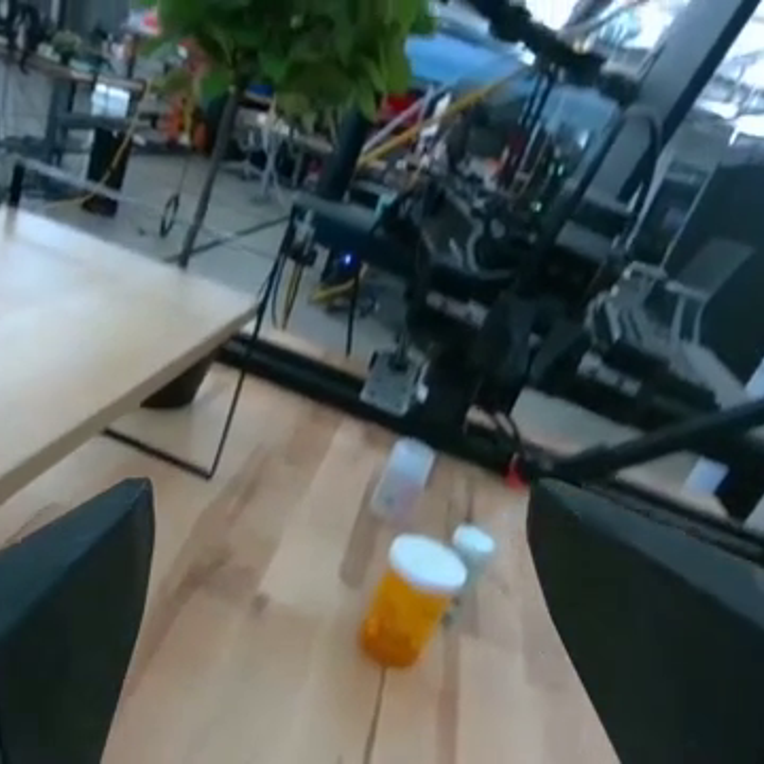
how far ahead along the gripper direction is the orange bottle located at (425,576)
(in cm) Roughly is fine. ~22 centimetres
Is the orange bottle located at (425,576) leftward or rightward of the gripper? Right
